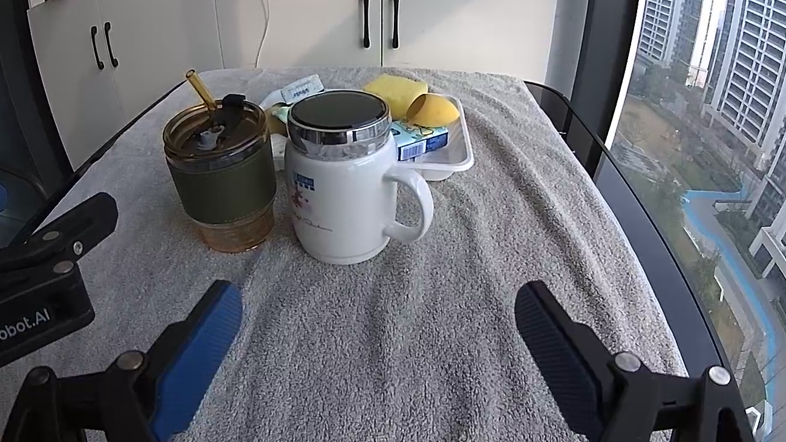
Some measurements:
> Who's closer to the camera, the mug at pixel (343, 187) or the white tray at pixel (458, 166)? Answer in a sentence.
For the mug at pixel (343, 187) versus the white tray at pixel (458, 166), closer to the camera is the mug.
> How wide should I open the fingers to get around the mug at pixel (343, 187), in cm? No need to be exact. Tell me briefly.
For the mug at pixel (343, 187), the width is 9 cm.
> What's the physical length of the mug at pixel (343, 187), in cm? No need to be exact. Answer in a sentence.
The actual length of the mug at pixel (343, 187) is close to 14 cm.
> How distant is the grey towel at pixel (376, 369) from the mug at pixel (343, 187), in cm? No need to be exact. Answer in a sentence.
The 3D distance between the mug at pixel (343, 187) and the grey towel at pixel (376, 369) comes to 12 cm.
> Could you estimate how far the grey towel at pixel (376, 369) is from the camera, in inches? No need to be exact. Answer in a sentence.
Measured from the camera, the grey towel at pixel (376, 369) is 9 in away.
